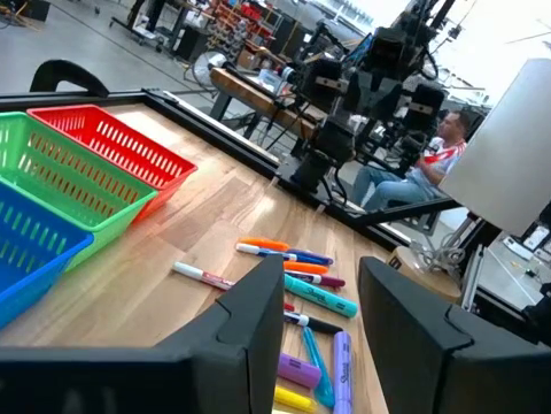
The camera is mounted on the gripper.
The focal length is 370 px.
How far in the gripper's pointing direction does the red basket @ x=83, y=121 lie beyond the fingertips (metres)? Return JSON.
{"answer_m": 0.36}
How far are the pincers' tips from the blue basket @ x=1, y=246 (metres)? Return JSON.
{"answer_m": 0.27}
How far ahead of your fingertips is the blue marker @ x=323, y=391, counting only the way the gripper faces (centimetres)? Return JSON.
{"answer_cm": 16}
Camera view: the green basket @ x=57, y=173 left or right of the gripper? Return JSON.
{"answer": "left"}
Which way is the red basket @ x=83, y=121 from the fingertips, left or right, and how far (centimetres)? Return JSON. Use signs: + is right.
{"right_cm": -27}
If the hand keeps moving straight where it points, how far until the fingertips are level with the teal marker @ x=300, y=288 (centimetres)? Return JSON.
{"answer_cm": 29}
